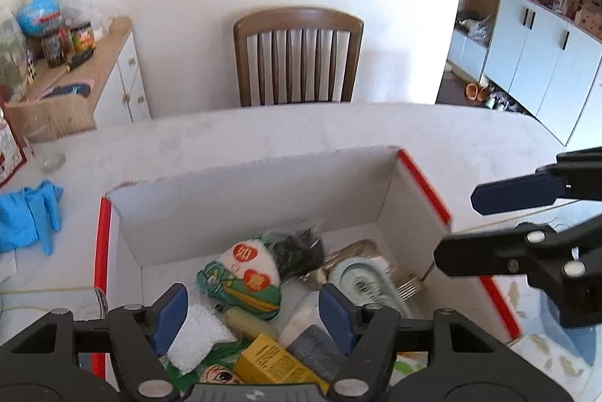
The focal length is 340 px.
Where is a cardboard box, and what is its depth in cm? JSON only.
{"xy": [249, 190], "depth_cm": 30.1}
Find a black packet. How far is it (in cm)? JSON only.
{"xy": [298, 252], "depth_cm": 31.2}
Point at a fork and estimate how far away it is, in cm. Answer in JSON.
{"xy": [409, 288], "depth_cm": 27.7}
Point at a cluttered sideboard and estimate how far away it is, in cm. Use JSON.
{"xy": [97, 92], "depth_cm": 58.9}
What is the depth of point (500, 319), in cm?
18.4
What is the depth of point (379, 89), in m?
1.298
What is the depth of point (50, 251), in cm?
35.1
